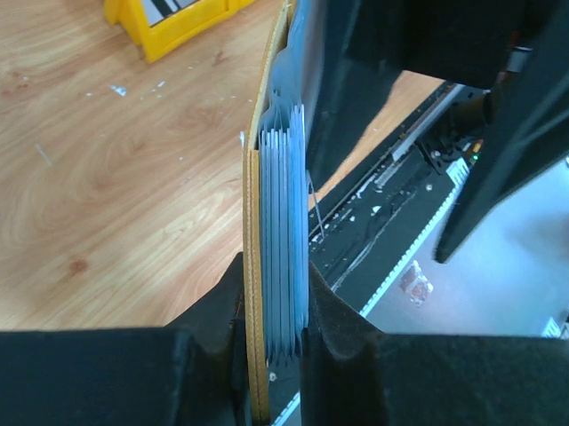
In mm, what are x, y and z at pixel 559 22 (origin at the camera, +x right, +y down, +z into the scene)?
(67, -47, 93)

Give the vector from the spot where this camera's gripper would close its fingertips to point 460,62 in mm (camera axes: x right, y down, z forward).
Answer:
(72, -81, 5)

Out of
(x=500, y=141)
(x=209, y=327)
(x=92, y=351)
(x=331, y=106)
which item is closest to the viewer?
(x=92, y=351)

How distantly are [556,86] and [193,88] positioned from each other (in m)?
0.371

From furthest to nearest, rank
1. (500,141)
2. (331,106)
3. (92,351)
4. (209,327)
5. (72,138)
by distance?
1. (72,138)
2. (331,106)
3. (500,141)
4. (209,327)
5. (92,351)

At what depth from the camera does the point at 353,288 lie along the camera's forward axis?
1.620ft

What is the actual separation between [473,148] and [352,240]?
305 mm

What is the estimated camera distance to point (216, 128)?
1.380ft

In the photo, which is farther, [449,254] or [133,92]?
[133,92]

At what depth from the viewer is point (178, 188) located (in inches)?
15.55

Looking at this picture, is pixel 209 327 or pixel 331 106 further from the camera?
pixel 331 106

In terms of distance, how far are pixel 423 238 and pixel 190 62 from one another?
395 mm

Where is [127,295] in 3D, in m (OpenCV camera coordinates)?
(-0.150, 0.079, 0.364)

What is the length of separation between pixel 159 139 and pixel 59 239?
133mm

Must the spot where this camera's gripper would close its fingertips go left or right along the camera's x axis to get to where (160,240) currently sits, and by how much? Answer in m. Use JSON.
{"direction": "left", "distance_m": 0.122}

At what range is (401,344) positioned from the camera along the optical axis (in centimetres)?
3.4

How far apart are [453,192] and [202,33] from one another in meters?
0.434

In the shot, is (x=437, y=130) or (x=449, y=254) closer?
(x=449, y=254)

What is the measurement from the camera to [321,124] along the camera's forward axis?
13.1 cm

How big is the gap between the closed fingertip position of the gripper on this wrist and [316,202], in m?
0.316

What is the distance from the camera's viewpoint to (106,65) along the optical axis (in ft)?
1.212

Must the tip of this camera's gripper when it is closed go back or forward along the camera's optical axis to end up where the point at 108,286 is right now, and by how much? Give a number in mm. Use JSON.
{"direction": "forward", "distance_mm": 207}

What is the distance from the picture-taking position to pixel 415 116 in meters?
0.580

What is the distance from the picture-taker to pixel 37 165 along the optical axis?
33.5cm

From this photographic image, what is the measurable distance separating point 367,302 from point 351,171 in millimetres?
174

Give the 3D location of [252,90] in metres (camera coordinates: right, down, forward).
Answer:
(-0.038, -0.142, 0.445)

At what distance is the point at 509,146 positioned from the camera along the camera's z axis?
103 mm
